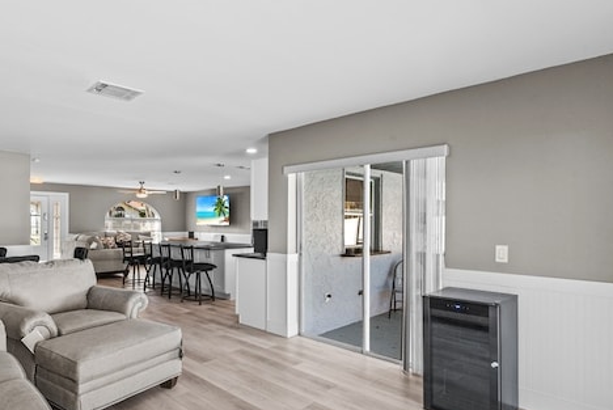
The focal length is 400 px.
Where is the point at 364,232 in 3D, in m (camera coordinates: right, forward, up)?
(0.58, 4.18, -0.28)

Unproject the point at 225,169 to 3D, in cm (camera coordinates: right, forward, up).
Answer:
(-169, 822, 74)

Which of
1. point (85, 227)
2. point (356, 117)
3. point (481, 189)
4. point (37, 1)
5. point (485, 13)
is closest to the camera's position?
point (37, 1)

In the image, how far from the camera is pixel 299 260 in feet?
15.5

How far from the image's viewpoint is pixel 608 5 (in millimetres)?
2147

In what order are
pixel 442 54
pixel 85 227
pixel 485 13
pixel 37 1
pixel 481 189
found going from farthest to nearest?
1. pixel 85 227
2. pixel 481 189
3. pixel 442 54
4. pixel 485 13
5. pixel 37 1

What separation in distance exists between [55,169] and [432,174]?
7540 millimetres

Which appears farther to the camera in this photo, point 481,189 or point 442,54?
point 481,189

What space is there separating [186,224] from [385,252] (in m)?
11.1

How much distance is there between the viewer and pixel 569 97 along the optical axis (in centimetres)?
292

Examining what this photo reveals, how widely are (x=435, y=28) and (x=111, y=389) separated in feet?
10.0

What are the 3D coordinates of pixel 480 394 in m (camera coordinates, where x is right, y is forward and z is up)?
(1.11, 2.74, -1.23)

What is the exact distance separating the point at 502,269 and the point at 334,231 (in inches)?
76.3

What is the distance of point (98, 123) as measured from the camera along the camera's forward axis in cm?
421

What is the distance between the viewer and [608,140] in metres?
2.77

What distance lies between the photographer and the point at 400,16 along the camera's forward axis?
2.14 meters

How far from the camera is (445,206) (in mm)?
3463

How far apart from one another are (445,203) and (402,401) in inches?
62.3

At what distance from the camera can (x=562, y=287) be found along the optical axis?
115 inches

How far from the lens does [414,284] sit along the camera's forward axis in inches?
144

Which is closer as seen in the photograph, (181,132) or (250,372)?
(250,372)

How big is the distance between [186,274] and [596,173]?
18.8 ft

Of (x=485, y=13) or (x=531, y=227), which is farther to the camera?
(x=531, y=227)
